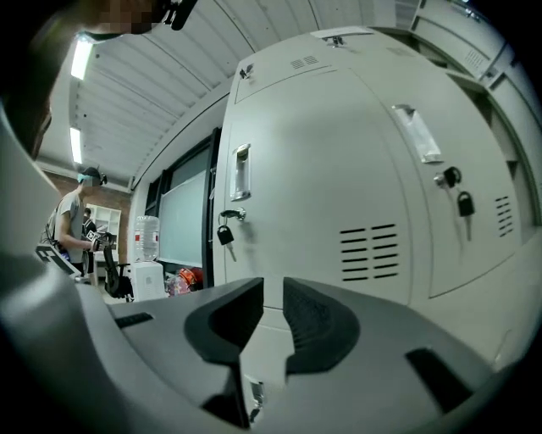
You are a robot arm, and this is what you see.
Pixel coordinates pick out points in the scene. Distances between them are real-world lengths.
### What's the straight distance from the spot at pixel (284, 255) over to the spot at pixel (168, 225)?
233.5 cm.

### Would you say the spot at pixel (284, 255) sits under 8.9 cm away from the camera? Return a boolean.
False

### Between the spot at pixel (212, 135) and the spot at pixel (296, 164), how far is it?
186.6 cm.

### How far from the camera would you say the spot at pixel (157, 236) is?
103.7 cm.

### Please report the distance between the lens and the spot at pixel (212, 135).
149.8 cm.

### I want to know how far the spot at pixel (157, 236) is from the spot at pixel (312, 222).
151.9 cm.

